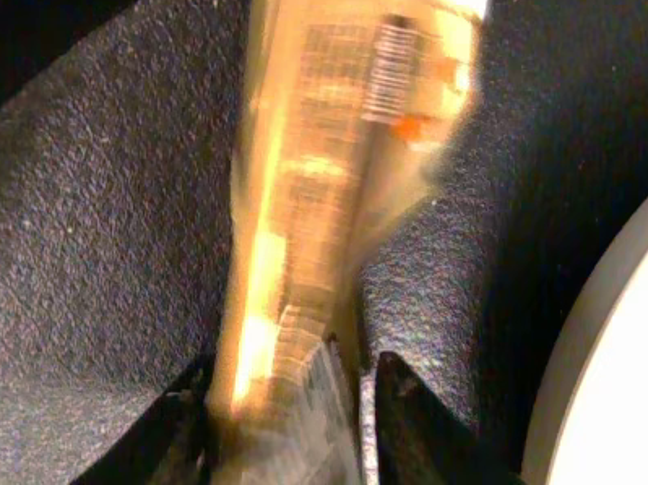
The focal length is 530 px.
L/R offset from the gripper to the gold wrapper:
right by 1.0 cm
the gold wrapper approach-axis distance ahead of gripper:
1.2 cm
